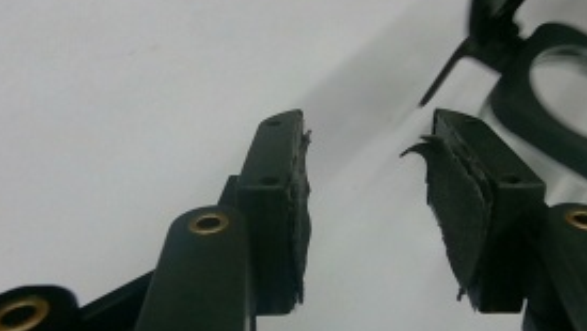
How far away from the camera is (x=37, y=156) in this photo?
0.834 ft

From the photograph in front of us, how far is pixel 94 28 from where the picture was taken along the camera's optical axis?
308 millimetres

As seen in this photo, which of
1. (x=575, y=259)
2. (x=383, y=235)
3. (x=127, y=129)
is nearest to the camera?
(x=575, y=259)

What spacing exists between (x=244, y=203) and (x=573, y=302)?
0.052m

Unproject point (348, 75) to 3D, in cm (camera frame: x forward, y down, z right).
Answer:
(30.0, -5.9, 3.7)

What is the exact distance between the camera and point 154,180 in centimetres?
25.1

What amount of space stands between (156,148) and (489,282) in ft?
0.700

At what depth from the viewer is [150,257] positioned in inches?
8.97

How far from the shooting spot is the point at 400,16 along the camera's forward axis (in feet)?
1.105

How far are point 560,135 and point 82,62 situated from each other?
266mm

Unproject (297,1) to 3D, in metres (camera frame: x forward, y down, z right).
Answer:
(0.337, -0.120, 0.004)

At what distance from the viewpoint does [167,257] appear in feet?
0.225

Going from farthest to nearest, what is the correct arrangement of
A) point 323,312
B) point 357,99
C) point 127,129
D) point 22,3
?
point 22,3
point 357,99
point 127,129
point 323,312

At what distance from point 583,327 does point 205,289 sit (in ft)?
0.161

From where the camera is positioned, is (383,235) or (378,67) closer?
(383,235)

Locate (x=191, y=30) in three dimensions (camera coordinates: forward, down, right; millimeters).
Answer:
(313, -89, -67)

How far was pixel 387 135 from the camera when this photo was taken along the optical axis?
10.86 inches

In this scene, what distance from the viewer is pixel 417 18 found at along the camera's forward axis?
1.108 feet

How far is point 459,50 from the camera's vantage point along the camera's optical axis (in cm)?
22.1

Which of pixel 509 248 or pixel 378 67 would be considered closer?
pixel 509 248

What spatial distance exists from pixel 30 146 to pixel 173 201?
3.31 inches

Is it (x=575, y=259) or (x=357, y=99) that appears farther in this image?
(x=357, y=99)

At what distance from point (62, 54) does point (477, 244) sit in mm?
287
